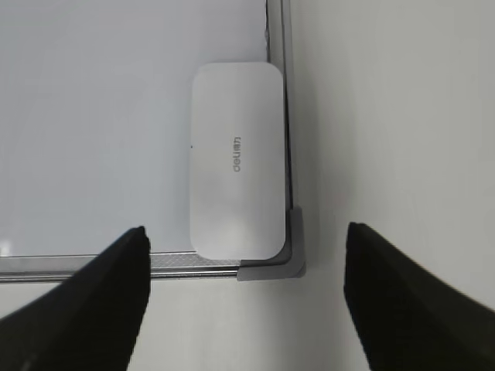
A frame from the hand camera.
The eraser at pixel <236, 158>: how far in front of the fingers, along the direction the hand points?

Roughly 130 millimeters

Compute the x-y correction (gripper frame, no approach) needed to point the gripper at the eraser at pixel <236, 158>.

Left: 4 millimeters; down: 22 millimeters

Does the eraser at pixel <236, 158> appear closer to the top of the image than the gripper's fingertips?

Yes

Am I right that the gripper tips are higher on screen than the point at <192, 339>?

Yes

